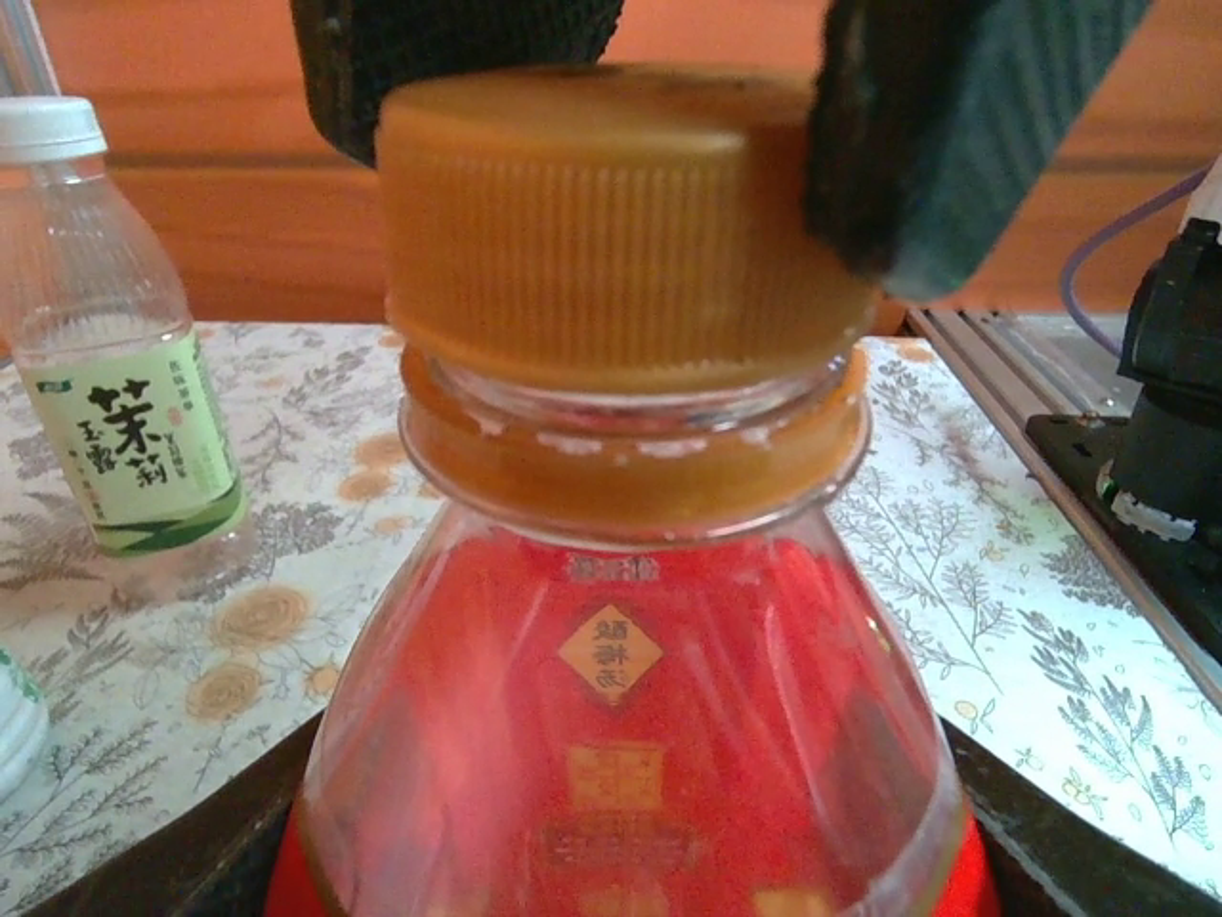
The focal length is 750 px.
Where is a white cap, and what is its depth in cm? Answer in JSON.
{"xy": [44, 128], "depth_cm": 24.4}
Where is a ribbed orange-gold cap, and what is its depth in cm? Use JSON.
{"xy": [596, 234], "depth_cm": 5.2}
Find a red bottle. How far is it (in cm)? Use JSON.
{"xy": [631, 696], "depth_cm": 6.6}
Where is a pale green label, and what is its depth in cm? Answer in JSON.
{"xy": [134, 425], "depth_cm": 28.6}
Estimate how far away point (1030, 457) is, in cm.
43.7
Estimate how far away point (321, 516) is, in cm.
38.7
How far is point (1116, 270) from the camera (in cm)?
62.7
